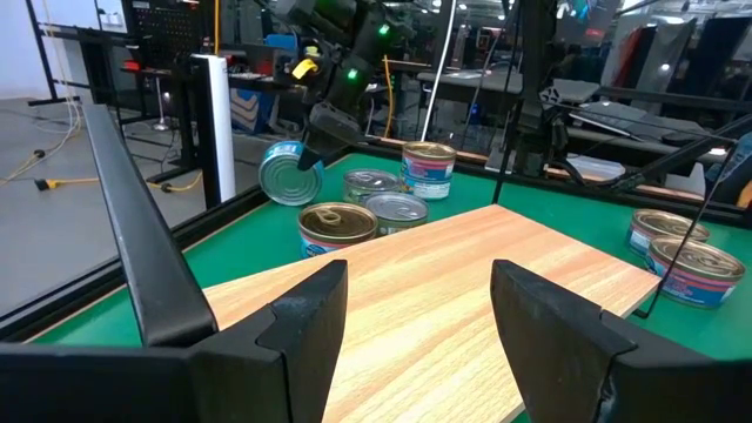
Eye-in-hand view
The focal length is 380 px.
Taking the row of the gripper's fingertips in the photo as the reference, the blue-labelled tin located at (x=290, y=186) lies above it.
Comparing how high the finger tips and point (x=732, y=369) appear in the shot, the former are higher.
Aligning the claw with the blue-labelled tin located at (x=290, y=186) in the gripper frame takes 13.1 cm to the left and 8.3 cm down.
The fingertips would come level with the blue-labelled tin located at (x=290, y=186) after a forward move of 39.8 cm.
